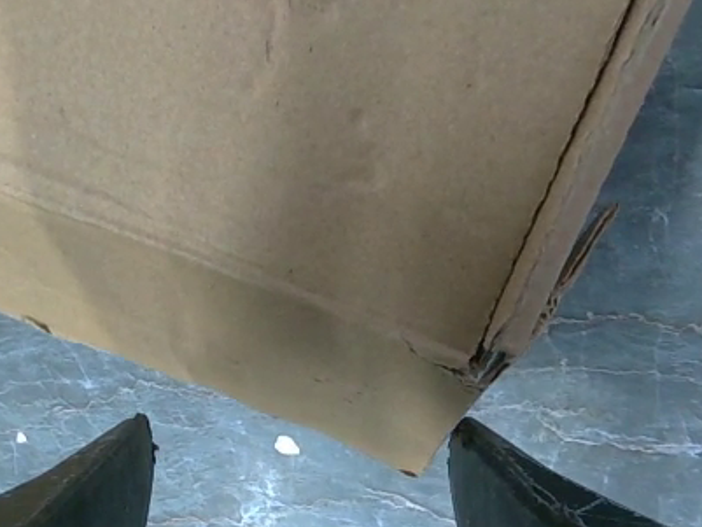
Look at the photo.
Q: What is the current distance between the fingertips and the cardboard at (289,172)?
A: Around 66 mm, I'd say.
